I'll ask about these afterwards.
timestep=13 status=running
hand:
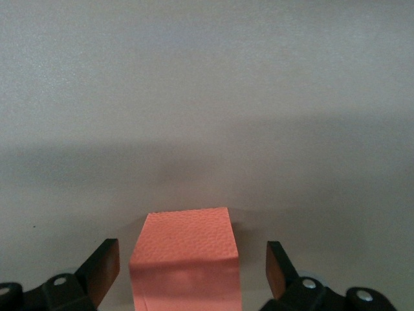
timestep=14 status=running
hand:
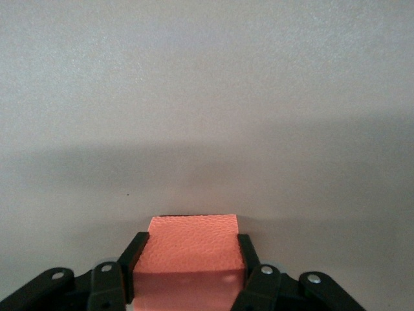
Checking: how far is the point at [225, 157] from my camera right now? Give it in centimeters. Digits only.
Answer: 16.5
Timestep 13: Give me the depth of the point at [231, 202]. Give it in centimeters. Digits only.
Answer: 18.5
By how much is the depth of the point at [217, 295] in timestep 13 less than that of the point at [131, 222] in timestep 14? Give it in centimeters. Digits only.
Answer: 5.1
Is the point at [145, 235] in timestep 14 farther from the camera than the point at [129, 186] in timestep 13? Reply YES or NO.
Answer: NO
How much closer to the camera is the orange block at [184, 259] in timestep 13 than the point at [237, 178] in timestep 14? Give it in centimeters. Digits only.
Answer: 3.8
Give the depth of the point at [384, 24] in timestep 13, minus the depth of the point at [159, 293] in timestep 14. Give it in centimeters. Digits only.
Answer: 3.8
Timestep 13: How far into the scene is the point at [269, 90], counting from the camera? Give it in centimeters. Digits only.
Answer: 16.8
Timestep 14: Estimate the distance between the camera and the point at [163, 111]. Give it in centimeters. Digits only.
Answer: 16.1
